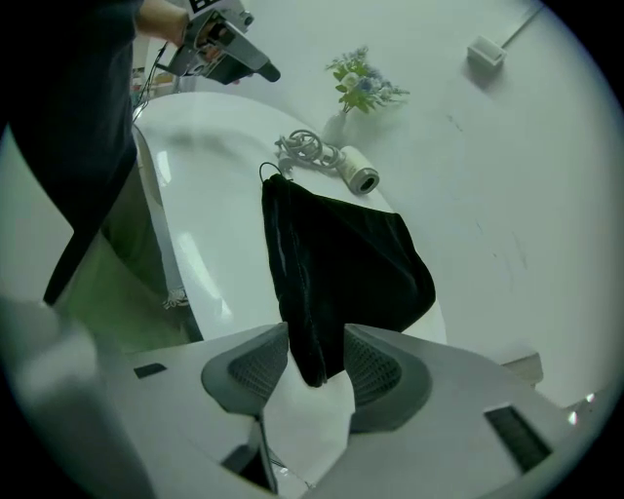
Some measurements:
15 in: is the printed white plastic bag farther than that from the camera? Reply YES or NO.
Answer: not in view
How far is pixel x=290, y=250 to the bag near x=340, y=263 (inches)? Number only.
Answer: 2.9
